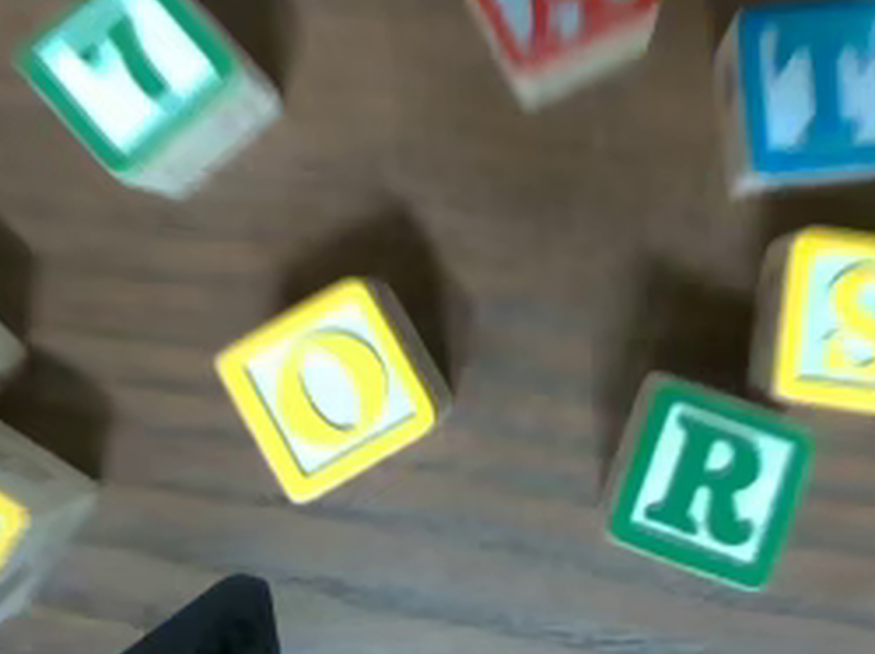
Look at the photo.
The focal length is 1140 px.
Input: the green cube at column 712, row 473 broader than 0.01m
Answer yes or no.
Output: yes
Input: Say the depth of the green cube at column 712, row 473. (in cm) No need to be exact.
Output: It's roughly 20cm from the lens.
